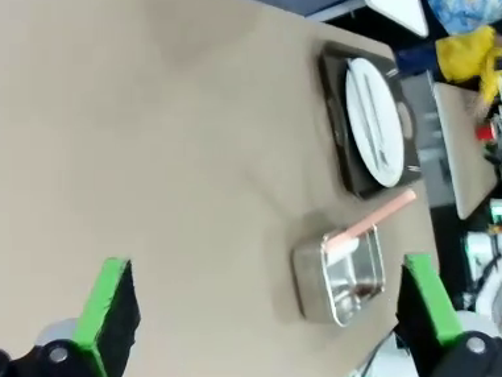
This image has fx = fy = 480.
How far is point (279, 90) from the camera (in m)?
0.699
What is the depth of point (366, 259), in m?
0.741
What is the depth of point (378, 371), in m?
1.030
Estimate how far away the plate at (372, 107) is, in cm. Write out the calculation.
Physical size ≈ 26.1 cm
Opposite edges: (358, 58), (390, 186)
Size in pixels = sqrt((390 - 358)^2 + (186 - 58)^2) = 132 px
Distance = focal length * physical size / size in pixels = 480 * 26.1 / 132 = 94.9 cm
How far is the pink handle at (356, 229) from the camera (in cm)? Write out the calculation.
Physical size ≈ 13.8 cm
Opposite edges: (325, 250), (414, 193)
Size in pixels = sqrt((414 - 325)^2 + (250 - 193)^2) = 106 px
Distance = focal length * physical size / size in pixels = 480 * 13.8 / 106 = 62.5 cm
